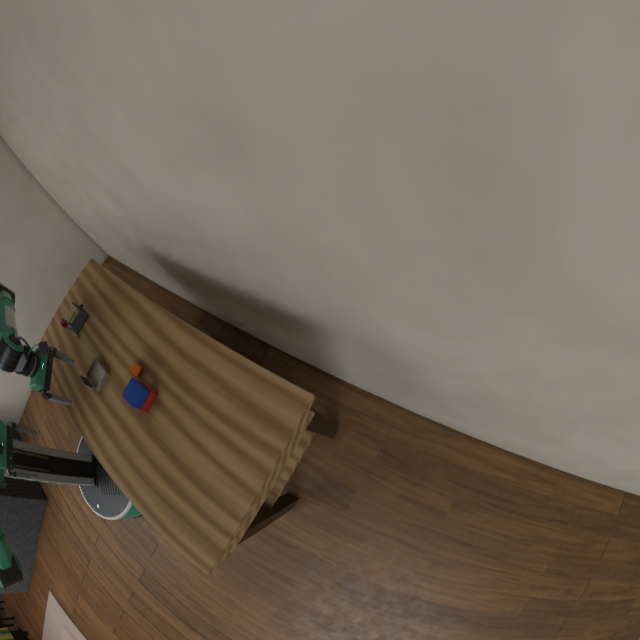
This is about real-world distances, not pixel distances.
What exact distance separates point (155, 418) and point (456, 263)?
0.718 metres

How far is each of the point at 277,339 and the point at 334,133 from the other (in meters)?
1.118

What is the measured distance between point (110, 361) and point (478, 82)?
99.7 centimetres

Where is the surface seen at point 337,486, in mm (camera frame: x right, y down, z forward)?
(81, 772, 1152)

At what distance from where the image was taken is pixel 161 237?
86.0 cm

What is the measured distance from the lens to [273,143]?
301 mm

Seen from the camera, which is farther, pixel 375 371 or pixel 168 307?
pixel 168 307

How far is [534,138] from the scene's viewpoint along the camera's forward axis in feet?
0.482

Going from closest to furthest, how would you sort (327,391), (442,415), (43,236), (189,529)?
1. (189,529)
2. (442,415)
3. (327,391)
4. (43,236)

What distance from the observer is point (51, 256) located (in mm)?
1688

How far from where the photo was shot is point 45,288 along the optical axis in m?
1.721

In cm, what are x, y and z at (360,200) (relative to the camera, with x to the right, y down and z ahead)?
(5.0, -14.8, 32.5)

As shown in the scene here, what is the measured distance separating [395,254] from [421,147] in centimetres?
17.8

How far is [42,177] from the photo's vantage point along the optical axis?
1.093 meters

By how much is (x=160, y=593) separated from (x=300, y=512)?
1151 millimetres

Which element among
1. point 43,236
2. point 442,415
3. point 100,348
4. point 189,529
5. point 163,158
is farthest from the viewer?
point 43,236

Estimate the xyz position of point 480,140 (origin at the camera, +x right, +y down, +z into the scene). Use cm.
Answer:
(13.8, -15.4, 18.0)

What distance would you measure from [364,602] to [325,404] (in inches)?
41.99

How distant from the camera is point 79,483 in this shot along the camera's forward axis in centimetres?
90.9

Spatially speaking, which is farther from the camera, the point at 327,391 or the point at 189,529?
the point at 327,391

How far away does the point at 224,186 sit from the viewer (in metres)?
0.431

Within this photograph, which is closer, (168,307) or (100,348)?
(100,348)

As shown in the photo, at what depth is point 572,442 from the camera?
0.589 metres
